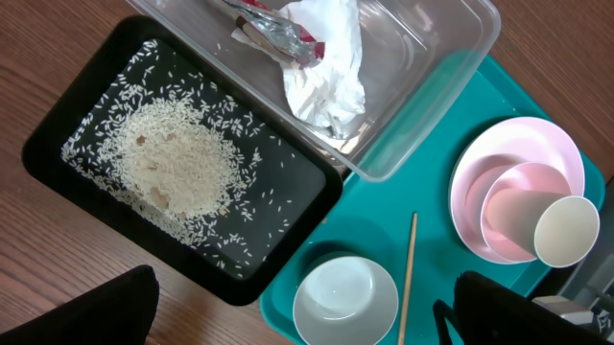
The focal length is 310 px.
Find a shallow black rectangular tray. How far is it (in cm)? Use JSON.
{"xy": [298, 187], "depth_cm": 36.5}
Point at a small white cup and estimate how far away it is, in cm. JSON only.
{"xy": [566, 230], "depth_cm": 31.9}
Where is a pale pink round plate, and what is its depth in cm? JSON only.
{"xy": [471, 172], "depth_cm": 37.8}
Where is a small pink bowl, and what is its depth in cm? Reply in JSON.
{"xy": [542, 177], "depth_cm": 36.1}
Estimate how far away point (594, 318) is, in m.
0.241
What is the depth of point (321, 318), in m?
0.384
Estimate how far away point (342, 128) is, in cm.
34.5
